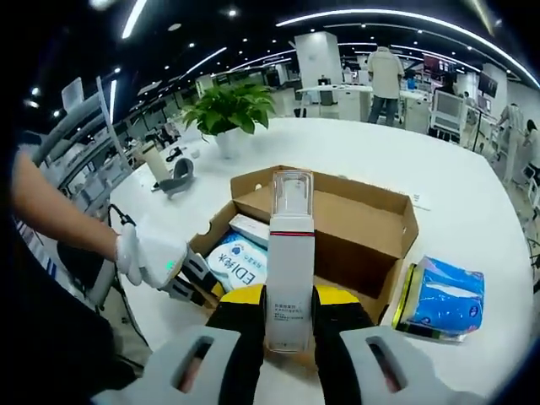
(1) Zoomed in at the bottom of this image and scrolling up, which of the potted plant or the white pump bottle located at (289, 270) comes into view first? Return JSON.
Solution: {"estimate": "the white pump bottle"}
(2) Between the open cardboard box located at (371, 221) and the image centre, which has the smaller pixel x-coordinate, the object or the centre? Return JSON.
Solution: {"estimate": "the centre"}
(3) A time-of-flight sensor at the camera times light round trips. Which gives the shorter round trip: the white pump bottle located at (289, 270) or the potted plant? Return JSON.
Solution: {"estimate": "the white pump bottle"}
(4) If the camera fired its flash, would the potted plant catch less of that light than the white pump bottle located at (289, 270)? Return JSON.
Solution: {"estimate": "yes"}
